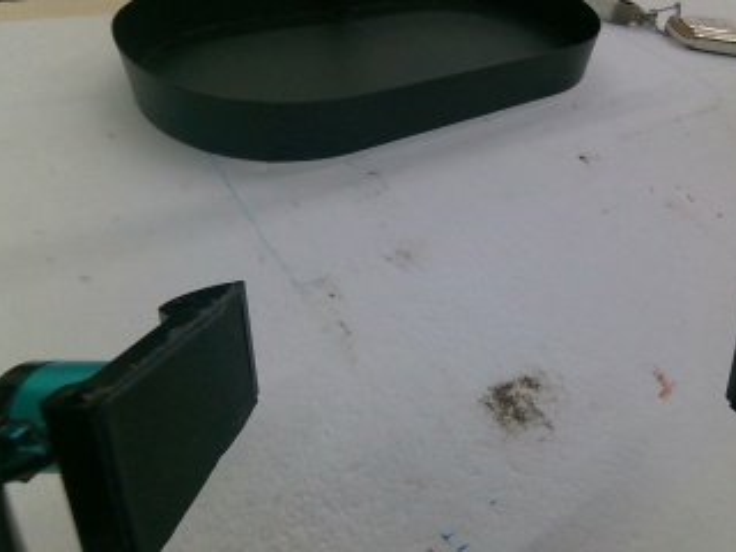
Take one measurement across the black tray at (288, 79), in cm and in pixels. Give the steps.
Physical span ≈ 25.2 cm
Edge pixels: (129, 80), (578, 80)
Span in pixels = 578 − 129 = 449 px
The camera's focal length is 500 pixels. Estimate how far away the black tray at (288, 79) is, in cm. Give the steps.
Distance = focal length × physical span / span in pixels = 500 × 25.2 / 449 = 28.1 cm
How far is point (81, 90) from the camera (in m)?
0.25
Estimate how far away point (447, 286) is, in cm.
19.7
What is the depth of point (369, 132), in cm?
24.4
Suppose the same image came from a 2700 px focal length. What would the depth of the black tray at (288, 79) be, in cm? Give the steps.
Distance = focal length × physical span / span in pixels = 2700 × 25.2 / 449 = 151.5 cm
